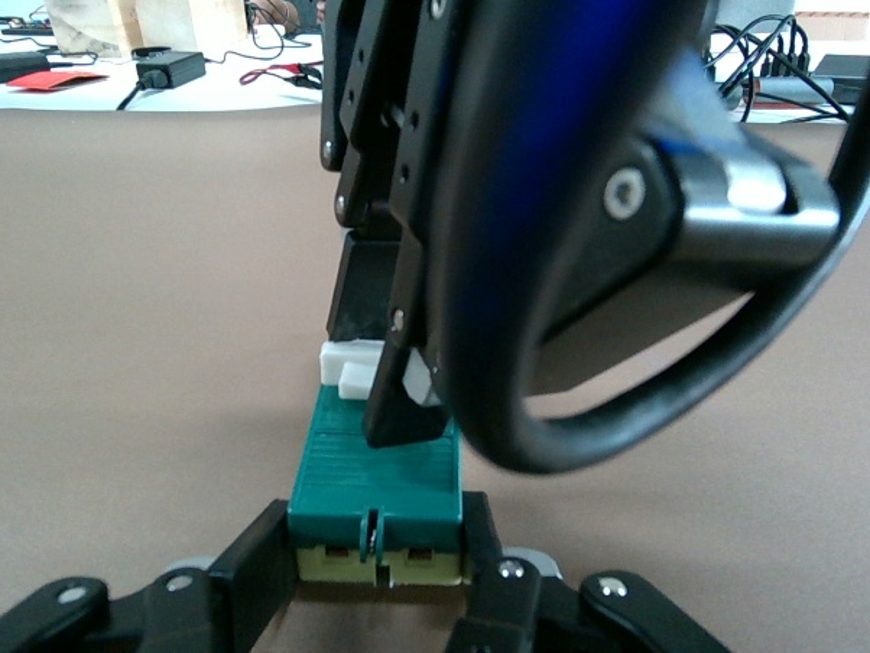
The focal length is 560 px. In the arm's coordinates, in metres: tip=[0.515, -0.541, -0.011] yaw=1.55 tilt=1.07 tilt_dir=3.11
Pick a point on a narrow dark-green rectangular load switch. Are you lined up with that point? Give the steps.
Narrow dark-green rectangular load switch: at (379, 483)
Going straight down, the gripper lands at: (376, 524)
Offset right in the picture: about 0.002 m
Offset up in the picture: about -0.012 m (measured in the arm's xy plane; from this camera angle, the point appears above the landing spot)
Picture right, in the arm's axes = (cos(yaw), sin(yaw)) = (cos(1.55), sin(1.55)) = (0.021, 1.000)
Picture up, in the arm's axes = (-sin(yaw), cos(yaw)) = (-1.000, 0.021)
Move = offset right * picture right + offset up * picture up = 0.002 * (0.021, 1.000) + (-0.012) * (-1.000, 0.021) = (0.012, 0.002) m
New position = tip + move = (0.515, -0.541) + (0.012, 0.002) = (0.527, -0.539) m
Distance to move = sqrt(0.012^2 + 0.002^2) = 0.012 m
Lined up (within 0.02 m)? 0.012 < 0.02, so yes
